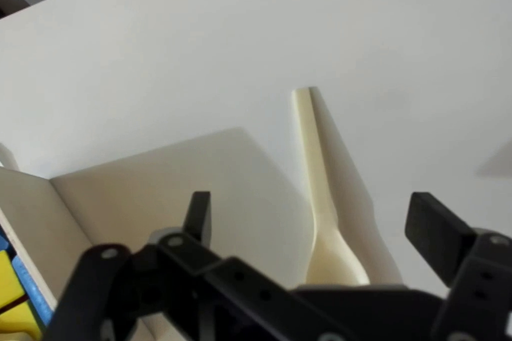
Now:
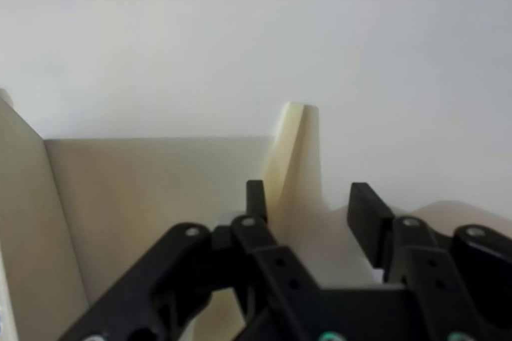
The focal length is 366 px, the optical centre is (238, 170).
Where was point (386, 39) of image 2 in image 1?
[314, 3]
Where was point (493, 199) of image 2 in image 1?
[421, 140]
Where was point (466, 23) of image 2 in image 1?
out of view
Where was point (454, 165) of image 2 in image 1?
[387, 116]
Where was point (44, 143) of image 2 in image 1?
[51, 182]
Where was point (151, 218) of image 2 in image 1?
[153, 223]
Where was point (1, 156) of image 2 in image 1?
[26, 222]
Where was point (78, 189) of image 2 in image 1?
[91, 213]
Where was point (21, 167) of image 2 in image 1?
[42, 219]
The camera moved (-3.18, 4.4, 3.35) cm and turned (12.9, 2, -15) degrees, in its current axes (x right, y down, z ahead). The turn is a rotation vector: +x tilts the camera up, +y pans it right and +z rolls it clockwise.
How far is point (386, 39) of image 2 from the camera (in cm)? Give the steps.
Same point in image 1: (314, 3)
Lens distortion: small
With the camera's turn undone = (314, 3) rotated by (-12.9, -2, 15) degrees = (324, 116)
Shift in y = 116 - 39 = 77 px
Pixels from centre = 116 - 170 = -54 px
Depth = (focal length * move down - pixels from centre * move ahead) / shift = (366 * 4.4 - (-54) * 3.35) / 77 = (1610.4 - (-180.9)) / 77 = 1791.3 / 77 = 23.3 cm
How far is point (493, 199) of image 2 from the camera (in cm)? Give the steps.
Same point in image 1: (421, 140)
Lens distortion: small
With the camera's turn undone = (421, 140) rotated by (-12.9, -2, 15) degrees = (400, 269)
Shift in x = 400 - 493 = -93 px
Pixels from centre = 400 - 238 = 162 px
Depth = (focal length * move right - pixels from centre * move ahead) / shift = (366 * (-3.18) - 162 * 3.35) / (-93) = (-1163.88 - 542.7) / (-93) = -1706.58 / (-93) = 18.4 cm
